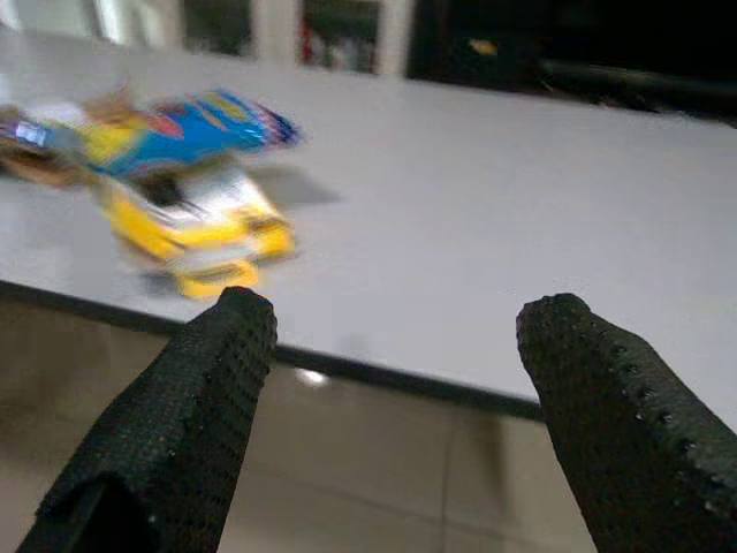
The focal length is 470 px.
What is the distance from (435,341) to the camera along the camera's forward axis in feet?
0.812

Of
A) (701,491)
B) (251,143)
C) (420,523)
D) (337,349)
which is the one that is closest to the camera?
(701,491)

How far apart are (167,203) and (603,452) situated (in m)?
0.297

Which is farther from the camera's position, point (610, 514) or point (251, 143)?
point (251, 143)

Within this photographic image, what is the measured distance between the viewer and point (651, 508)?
0.201ft

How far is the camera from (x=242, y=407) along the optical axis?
0.082 metres

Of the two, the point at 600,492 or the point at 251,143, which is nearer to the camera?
the point at 600,492

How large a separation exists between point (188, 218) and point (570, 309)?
10.08 inches

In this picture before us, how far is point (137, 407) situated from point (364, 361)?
176 millimetres

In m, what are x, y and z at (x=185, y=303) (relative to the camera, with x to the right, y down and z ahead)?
(-0.101, 0.017, 0.257)

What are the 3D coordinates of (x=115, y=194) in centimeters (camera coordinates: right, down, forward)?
(-15.0, -4.6, 27.4)

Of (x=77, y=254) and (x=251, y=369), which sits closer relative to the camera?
(x=251, y=369)

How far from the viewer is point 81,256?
28.7 centimetres

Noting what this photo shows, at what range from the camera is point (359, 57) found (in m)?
1.253

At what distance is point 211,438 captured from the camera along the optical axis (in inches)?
2.66

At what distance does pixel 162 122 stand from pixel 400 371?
22.0cm

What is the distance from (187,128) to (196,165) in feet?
0.159

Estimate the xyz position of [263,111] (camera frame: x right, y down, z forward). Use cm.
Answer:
(-7.6, -11.6, 33.4)

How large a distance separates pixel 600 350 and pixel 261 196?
0.914ft

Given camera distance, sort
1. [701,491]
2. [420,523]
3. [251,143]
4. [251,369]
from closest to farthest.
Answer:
1. [701,491]
2. [251,369]
3. [251,143]
4. [420,523]

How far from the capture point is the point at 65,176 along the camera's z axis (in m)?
0.371

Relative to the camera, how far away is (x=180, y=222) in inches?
11.17

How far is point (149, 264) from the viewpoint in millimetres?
269
